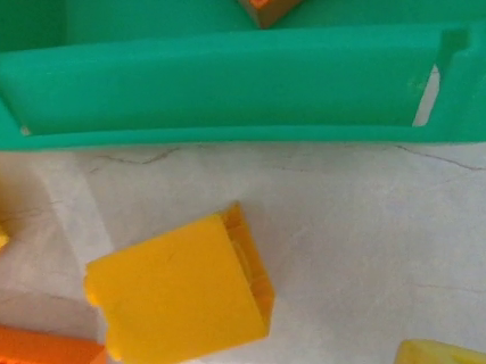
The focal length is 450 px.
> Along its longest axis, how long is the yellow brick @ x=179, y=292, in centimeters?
4.9 cm
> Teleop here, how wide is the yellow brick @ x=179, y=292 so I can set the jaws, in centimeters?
3.1 cm
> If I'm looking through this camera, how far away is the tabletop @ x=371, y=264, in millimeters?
126 mm
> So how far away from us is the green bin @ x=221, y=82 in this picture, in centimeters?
8.9 cm
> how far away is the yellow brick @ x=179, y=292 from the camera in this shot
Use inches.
4.3 in
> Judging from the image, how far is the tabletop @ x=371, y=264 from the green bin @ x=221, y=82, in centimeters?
7.3 cm
